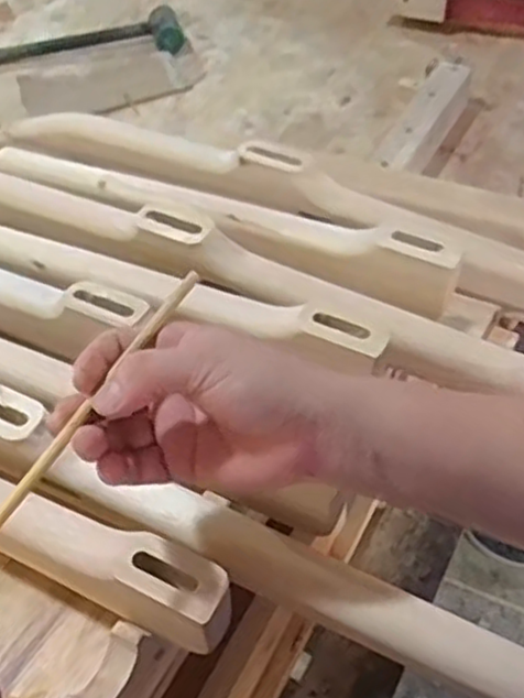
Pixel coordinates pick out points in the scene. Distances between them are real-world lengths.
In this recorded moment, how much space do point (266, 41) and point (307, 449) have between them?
114.2 cm

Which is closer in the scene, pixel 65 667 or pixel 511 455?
pixel 511 455

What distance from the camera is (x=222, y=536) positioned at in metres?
0.44

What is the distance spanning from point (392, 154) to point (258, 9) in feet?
1.68

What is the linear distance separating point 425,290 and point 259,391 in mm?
260

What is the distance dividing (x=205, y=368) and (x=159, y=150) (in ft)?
1.33

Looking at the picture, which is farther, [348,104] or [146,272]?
[348,104]

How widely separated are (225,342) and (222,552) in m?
0.14

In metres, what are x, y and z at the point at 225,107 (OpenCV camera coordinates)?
(-0.056, -0.353, 1.223)

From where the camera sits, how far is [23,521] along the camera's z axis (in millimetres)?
438

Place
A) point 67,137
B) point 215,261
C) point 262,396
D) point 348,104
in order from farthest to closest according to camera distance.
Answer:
point 348,104 → point 67,137 → point 215,261 → point 262,396

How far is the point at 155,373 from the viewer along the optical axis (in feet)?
1.11

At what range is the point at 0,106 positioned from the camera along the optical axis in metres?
1.24

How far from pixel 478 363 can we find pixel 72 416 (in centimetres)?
29.3

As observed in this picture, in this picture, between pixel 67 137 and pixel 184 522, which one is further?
pixel 67 137

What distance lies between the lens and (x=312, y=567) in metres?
0.42

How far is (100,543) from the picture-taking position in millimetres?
417

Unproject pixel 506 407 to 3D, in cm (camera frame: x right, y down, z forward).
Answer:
(11.0, 2.8, 35.5)

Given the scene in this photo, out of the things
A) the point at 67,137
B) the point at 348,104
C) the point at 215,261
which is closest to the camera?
the point at 215,261

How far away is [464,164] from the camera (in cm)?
111.7

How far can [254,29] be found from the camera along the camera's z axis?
1.39 m

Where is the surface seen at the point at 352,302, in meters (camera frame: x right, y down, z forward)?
(0.063, -0.030, 0.555)

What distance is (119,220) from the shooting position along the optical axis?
24.33 inches
